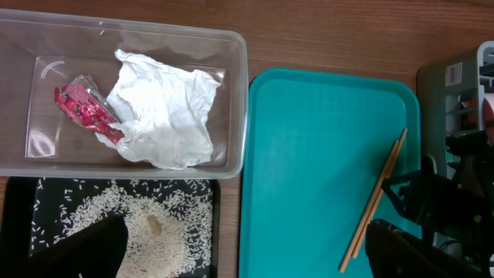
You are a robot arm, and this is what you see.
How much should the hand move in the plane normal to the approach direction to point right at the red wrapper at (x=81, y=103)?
230 millimeters left, 33 millimeters down
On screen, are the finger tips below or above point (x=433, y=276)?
above
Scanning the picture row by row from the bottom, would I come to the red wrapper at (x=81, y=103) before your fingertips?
no
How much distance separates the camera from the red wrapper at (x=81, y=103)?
343 millimeters
